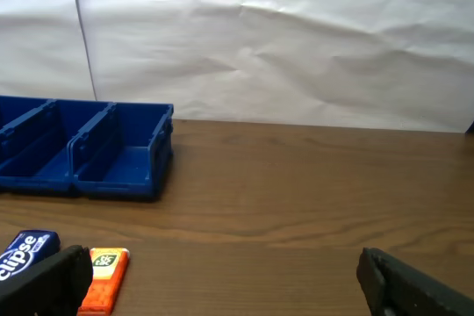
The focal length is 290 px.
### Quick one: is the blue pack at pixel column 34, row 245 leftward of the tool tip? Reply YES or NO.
YES.

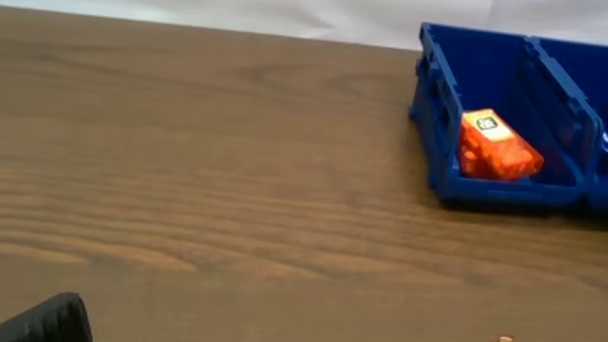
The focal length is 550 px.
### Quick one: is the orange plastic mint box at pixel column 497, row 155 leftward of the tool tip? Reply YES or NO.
NO.

